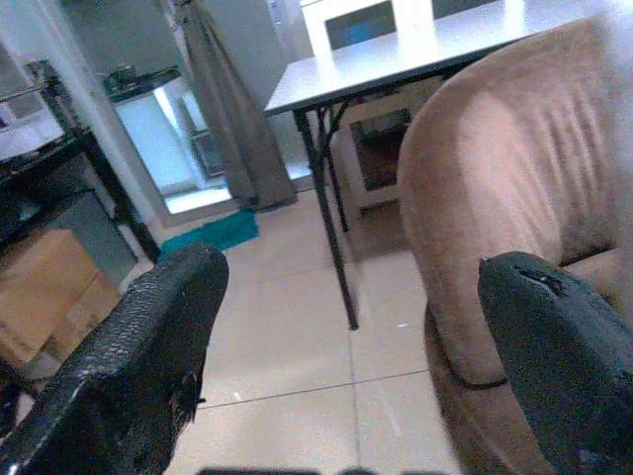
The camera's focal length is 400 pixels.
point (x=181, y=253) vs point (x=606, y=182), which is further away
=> Of the two, point (x=181, y=253) and point (x=606, y=182), the farther is point (x=606, y=182).
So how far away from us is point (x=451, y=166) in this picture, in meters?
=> From the viewpoint of this photo, point (x=451, y=166) is 0.531 m away.
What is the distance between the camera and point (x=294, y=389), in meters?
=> The camera is separated from point (x=294, y=389) by 1.052 m.
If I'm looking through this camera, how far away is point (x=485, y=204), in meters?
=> The distance from the camera to point (x=485, y=204) is 0.499 m.
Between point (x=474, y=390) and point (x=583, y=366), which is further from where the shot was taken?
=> Of point (x=583, y=366) and point (x=474, y=390), the one with the larger depth is point (x=474, y=390).
